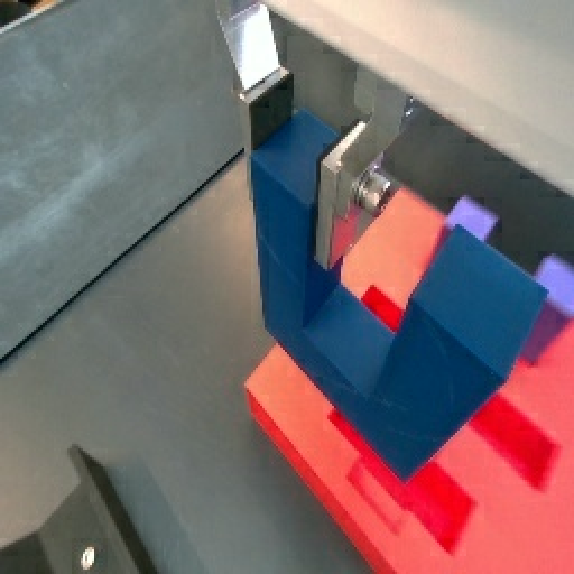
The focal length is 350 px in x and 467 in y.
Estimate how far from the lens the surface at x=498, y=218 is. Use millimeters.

388 millimeters

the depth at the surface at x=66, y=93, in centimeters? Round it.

39 centimeters

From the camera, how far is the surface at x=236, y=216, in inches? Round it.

17 inches

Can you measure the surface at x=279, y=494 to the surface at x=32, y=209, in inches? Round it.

13 inches

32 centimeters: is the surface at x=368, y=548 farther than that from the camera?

No

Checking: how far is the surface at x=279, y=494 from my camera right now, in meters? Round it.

0.30 meters

